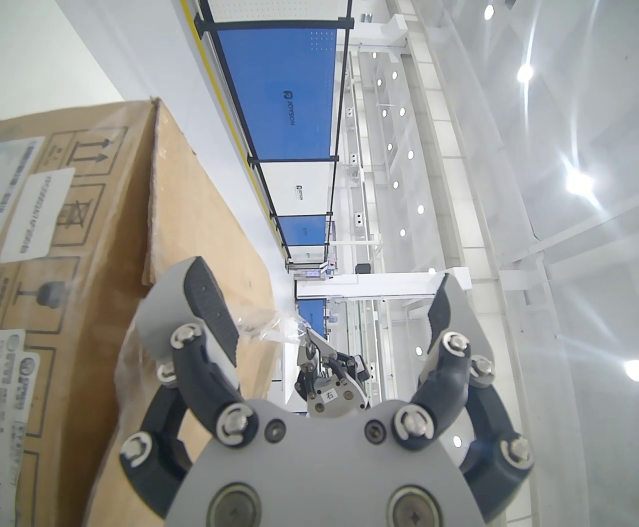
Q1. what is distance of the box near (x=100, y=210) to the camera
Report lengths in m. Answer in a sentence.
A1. The box near (x=100, y=210) has a depth from the camera of 0.108 m.

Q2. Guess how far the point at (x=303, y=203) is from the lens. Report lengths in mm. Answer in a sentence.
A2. The estimated depth of the point at (x=303, y=203) from the camera is 3997 mm.

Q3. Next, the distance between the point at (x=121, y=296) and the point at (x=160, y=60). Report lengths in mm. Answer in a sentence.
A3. The direct distance between the point at (x=121, y=296) and the point at (x=160, y=60) works out to 1876 mm.

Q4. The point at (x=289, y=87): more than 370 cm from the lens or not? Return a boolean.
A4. false

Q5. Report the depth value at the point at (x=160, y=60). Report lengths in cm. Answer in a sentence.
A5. Along the camera's viewing axis, the point at (x=160, y=60) is 128.2 cm out.

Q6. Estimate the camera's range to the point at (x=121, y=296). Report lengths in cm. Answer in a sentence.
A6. The point at (x=121, y=296) appears at a camera distance of 11.2 cm.

